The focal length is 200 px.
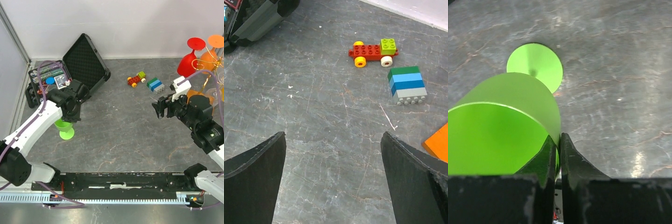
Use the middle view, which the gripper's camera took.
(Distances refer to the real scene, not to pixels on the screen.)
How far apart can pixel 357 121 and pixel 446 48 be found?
0.314m

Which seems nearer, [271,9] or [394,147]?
[394,147]

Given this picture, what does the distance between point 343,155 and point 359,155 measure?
32mm

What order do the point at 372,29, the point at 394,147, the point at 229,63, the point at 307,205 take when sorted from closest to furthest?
the point at 394,147 → the point at 307,205 → the point at 229,63 → the point at 372,29

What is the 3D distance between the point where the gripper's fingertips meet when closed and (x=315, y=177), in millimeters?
264

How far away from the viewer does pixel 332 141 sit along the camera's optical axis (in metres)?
0.416

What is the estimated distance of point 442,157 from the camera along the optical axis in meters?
0.384

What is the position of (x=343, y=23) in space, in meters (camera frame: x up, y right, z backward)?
(0.243, 0.020, -0.556)

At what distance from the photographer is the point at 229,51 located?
0.501 metres

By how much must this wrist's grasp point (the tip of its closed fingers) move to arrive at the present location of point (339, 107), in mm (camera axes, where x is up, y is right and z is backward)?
(28, 9, -300)

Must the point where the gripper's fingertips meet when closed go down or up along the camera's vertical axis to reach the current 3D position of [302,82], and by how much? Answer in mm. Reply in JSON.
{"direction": "up", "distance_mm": 86}

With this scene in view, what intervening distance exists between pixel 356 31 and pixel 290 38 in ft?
0.586

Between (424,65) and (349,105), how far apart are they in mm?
219

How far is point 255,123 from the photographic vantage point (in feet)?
1.425

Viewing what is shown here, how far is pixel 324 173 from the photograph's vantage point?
39.0 cm

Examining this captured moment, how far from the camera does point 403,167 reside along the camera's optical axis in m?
0.101

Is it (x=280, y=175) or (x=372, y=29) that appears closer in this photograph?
(x=280, y=175)

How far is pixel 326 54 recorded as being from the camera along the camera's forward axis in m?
0.511

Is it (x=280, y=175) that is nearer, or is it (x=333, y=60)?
(x=280, y=175)

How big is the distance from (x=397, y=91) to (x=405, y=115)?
5.6 centimetres

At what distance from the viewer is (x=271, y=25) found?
1.350 ft

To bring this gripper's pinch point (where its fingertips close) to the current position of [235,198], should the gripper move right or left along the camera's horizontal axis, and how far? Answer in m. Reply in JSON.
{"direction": "left", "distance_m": 0.035}

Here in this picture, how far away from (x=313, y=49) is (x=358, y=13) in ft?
0.591

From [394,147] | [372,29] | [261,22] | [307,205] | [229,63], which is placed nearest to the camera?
[394,147]

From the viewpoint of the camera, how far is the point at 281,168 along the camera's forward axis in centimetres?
13.3

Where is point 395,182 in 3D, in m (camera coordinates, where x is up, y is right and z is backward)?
(-0.040, 0.034, -0.114)

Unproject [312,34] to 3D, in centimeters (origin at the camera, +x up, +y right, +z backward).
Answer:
(20.8, -6.2, -54.0)
